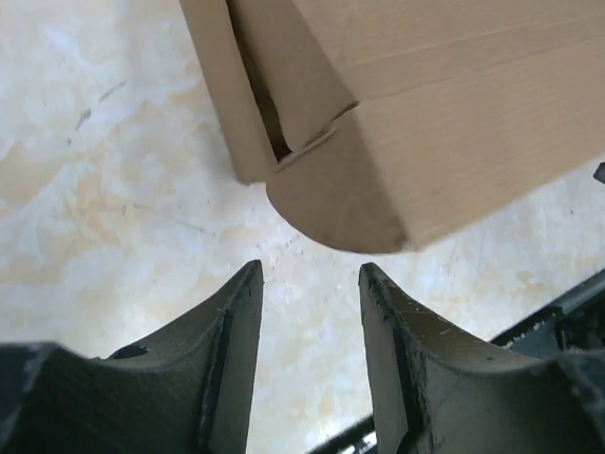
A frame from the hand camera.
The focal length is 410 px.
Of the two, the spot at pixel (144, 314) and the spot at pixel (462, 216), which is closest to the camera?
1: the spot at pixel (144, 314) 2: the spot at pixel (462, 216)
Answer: 2
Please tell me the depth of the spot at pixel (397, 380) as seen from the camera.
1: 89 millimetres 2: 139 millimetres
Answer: 1
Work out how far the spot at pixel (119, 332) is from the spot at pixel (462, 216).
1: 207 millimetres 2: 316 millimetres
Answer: 1
